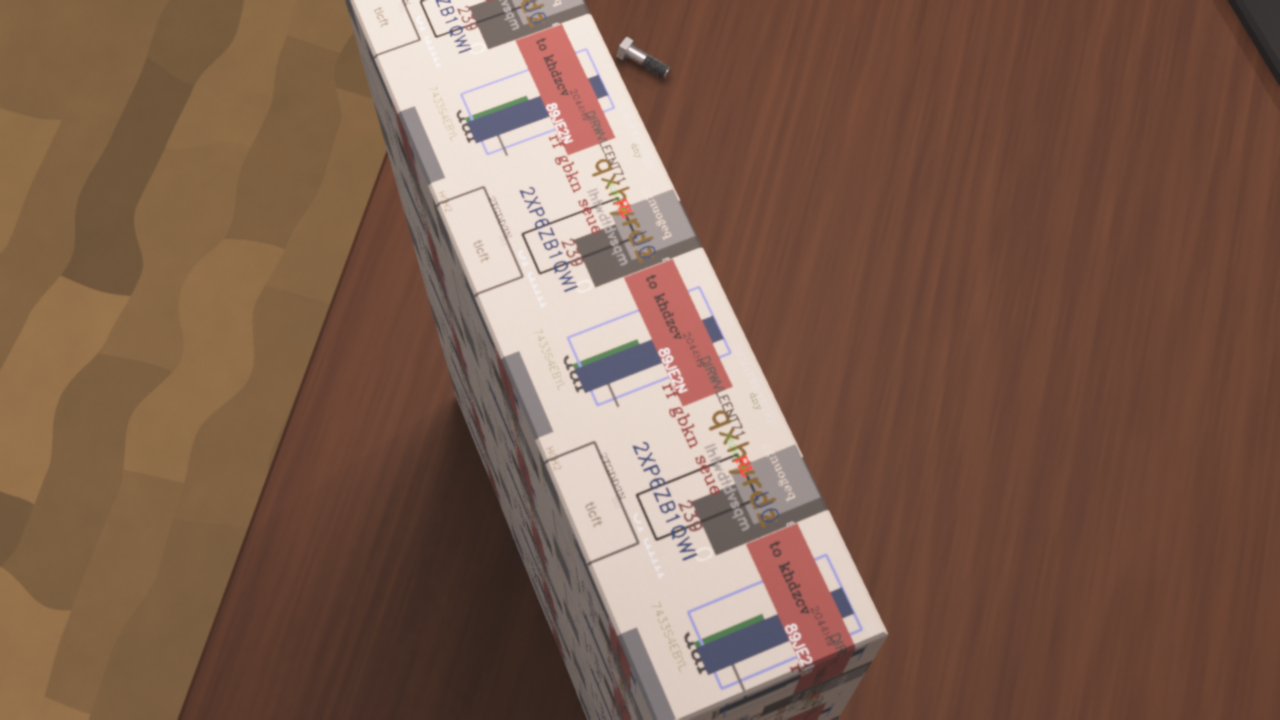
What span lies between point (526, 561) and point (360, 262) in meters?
0.15

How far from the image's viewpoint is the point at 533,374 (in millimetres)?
374

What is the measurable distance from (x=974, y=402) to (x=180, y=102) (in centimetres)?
98.3

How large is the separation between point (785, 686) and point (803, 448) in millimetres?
321

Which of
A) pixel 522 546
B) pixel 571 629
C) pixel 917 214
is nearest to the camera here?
pixel 571 629

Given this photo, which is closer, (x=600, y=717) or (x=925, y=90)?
(x=600, y=717)

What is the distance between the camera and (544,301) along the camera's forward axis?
0.38 metres

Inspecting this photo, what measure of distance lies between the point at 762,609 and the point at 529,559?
10.08 inches

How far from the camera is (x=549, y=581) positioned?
20.84 inches

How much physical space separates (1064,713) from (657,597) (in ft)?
1.09

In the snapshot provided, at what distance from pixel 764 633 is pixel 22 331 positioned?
1.18m

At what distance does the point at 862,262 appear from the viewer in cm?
70.8

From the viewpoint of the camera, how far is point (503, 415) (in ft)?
1.45

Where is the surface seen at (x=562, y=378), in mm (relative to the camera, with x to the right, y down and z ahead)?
(-17, 4, 374)

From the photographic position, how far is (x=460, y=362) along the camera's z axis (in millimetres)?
550

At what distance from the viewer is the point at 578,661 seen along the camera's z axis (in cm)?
54.2

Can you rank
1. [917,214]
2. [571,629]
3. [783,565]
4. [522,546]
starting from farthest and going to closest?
[917,214]
[522,546]
[571,629]
[783,565]

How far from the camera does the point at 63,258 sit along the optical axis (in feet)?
4.68

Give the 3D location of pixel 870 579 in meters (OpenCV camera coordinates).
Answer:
(0.088, 0.083, 0.658)

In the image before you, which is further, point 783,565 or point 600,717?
point 600,717

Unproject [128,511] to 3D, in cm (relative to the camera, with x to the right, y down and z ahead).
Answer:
(-39.8, 11.8, 134.6)

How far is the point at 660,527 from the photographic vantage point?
0.36m

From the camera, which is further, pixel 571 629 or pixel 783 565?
pixel 571 629
